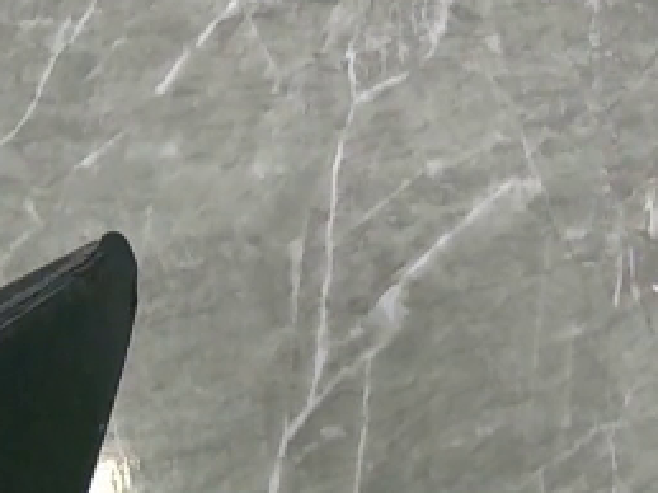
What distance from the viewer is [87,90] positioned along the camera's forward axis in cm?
41.6

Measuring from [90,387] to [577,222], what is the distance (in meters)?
0.329

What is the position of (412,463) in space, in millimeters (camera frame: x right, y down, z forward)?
(33, 82, 385)

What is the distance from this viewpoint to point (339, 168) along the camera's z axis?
423 mm

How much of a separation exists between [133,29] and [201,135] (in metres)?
0.057

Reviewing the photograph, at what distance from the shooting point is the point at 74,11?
1.403 ft

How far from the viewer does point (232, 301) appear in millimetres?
395

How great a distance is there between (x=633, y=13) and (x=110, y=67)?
0.838 feet

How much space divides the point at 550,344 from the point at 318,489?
11.2 cm

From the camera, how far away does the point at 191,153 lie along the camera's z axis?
41.4 centimetres

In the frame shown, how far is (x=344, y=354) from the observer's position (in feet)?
1.298

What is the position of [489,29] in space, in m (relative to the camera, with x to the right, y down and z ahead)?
(0.076, -0.104, 0.463)

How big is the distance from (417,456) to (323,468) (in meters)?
0.036

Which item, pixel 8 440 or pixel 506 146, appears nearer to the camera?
pixel 8 440

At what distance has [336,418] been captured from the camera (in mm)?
386

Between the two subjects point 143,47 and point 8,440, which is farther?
point 143,47

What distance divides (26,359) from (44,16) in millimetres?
333

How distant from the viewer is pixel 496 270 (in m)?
0.419

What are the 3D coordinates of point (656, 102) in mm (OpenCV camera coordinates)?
(159, -69, 465)

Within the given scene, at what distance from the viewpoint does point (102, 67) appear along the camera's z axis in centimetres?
42.0
